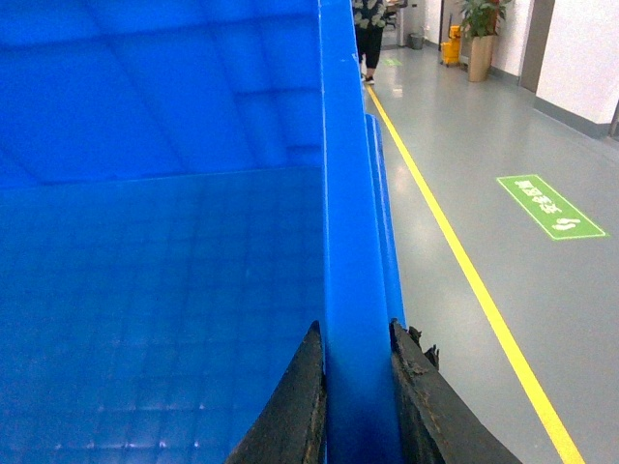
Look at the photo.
Estimate how far from the lens point <106, 438> is. Tell me briefly.
Judging by eye, point <106, 438> is 23.3 cm from the camera.
What's the distance from my viewpoint to point <377, 382>? Answer in a sentence.
The estimated depth of point <377, 382> from the camera is 8.4 cm.
Estimate depth: point <349, 417>. Tell me briefly.
The range from the camera to point <349, 417> is 8.0 cm.
Could you tell me how far apart point <106, 438> and point <349, 417> really are? Answer in a sentence.
The segment joining point <106, 438> and point <349, 417> has a length of 21.9 cm.
